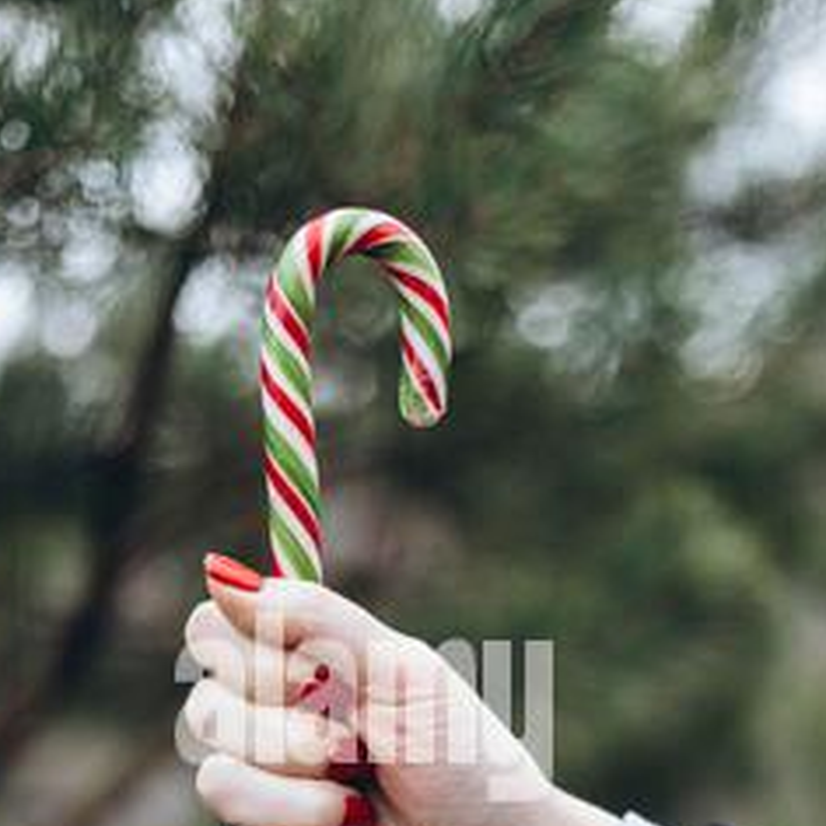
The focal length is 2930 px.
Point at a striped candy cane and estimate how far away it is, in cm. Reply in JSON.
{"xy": [299, 362], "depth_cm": 83.1}
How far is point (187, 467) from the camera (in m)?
1.134
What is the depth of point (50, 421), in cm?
110.8
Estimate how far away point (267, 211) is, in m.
0.903
